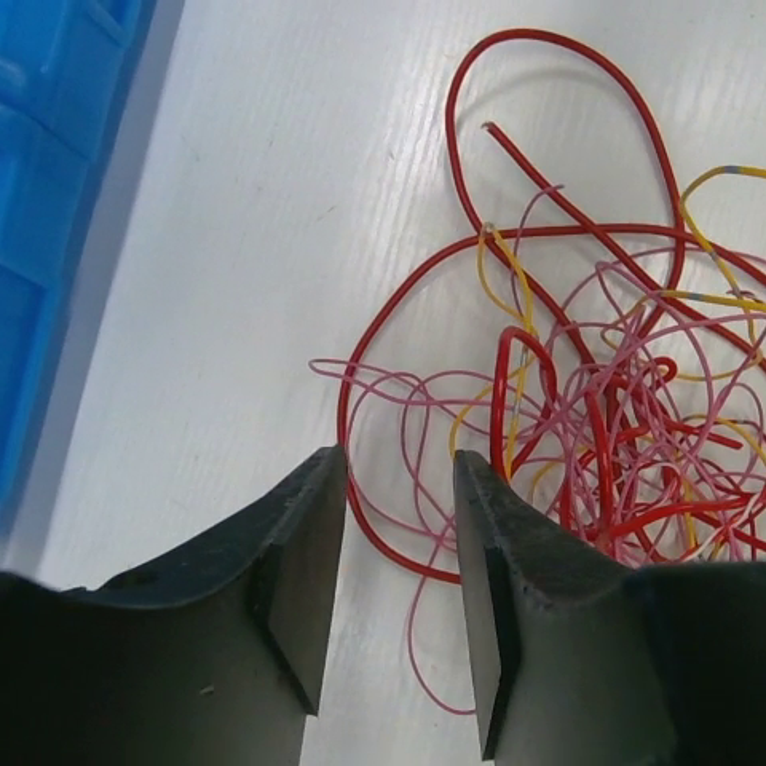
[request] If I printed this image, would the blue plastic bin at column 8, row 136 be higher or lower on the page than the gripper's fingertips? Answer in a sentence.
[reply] In the image, the blue plastic bin at column 8, row 136 appears higher than the gripper's fingertips.
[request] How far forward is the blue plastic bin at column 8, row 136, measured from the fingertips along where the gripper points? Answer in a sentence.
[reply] The fingertips would draw even with the blue plastic bin at column 8, row 136 after a forward move of 7.8 centimeters.
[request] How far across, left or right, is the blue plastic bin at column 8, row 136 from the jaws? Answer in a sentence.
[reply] Laterally, the blue plastic bin at column 8, row 136 lies away from the gripper tips by 10.6 centimeters to the left.
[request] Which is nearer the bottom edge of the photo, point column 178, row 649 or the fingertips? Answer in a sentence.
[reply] Point column 178, row 649 is nearer the bottom of the photo than the fingertips.
